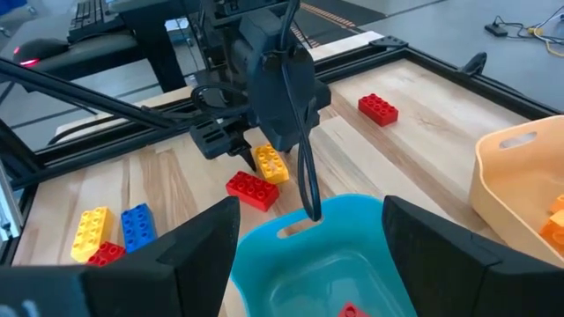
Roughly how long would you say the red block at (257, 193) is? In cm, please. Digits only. 6.6
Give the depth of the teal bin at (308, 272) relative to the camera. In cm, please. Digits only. 28.7
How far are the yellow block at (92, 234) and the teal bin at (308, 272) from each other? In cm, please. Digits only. 25.8
